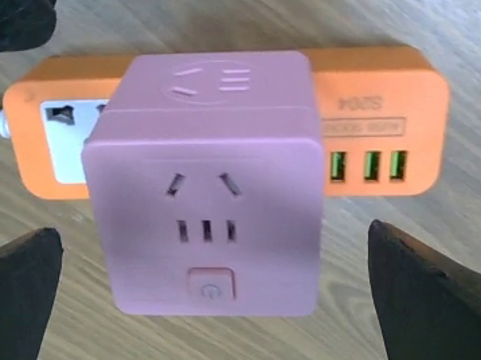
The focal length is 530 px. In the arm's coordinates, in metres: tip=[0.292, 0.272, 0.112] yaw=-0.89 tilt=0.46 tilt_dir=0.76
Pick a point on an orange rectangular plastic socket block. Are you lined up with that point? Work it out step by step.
Orange rectangular plastic socket block: pixel (382, 96)
Going straight down, the gripper lands at: (212, 236)
Gap right in the image ≈ 0.056 m
Gap up in the image ≈ 0.026 m
Image right, in the arm's axes = (cos(yaw), sin(yaw)) = (cos(-0.89), sin(-0.89)) = (0.629, -0.777)
Image up, in the arm's axes = (-sin(yaw), cos(yaw)) = (0.777, 0.629)
Move = gap right * image right + gap up * image up = 0.056 * (0.629, -0.777) + 0.026 * (0.777, 0.629) = (0.055, -0.027) m
New position = tip + move = (0.292, 0.272) + (0.055, -0.027) = (0.347, 0.245) m
Distance to move = sqrt(0.055^2 + (-0.027)^2) = 0.061 m
Lined up (within 0.02 m)? 0.061 >= 0.02, so no
